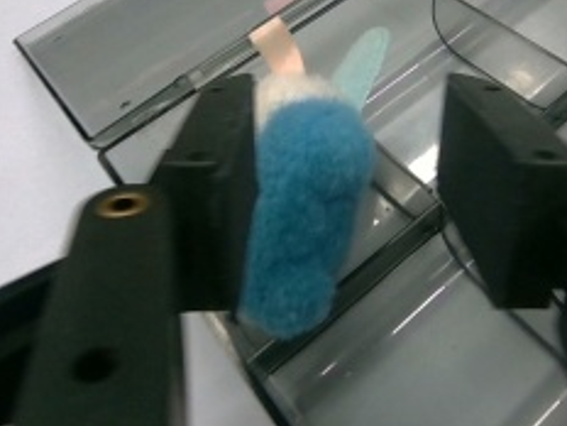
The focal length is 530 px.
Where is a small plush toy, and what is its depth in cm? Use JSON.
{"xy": [314, 143], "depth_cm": 12.3}
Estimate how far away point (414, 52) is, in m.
0.197
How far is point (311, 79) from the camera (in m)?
0.140
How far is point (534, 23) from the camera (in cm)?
20.0
